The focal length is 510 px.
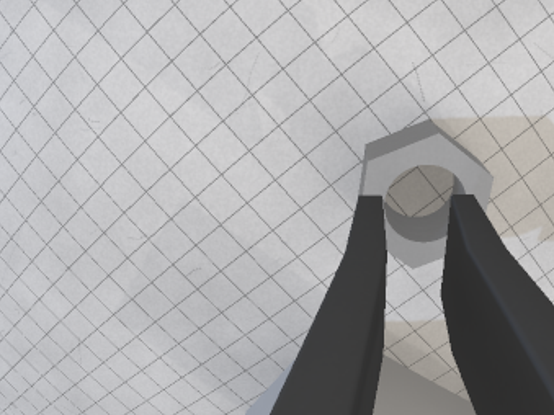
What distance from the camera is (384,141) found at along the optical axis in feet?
0.340

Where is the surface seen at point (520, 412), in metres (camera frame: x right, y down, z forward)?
(0.029, 0.026, 0.054)

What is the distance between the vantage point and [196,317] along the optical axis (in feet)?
0.433

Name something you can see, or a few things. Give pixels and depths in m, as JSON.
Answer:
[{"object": "nut", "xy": [402, 154], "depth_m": 0.095}]

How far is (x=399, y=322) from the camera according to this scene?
0.125 metres

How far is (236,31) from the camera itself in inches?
4.08

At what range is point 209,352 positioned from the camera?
0.136 meters

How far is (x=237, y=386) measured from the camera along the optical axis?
5.49 inches

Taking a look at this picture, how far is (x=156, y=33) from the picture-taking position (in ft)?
0.348

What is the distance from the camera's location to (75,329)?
0.140m
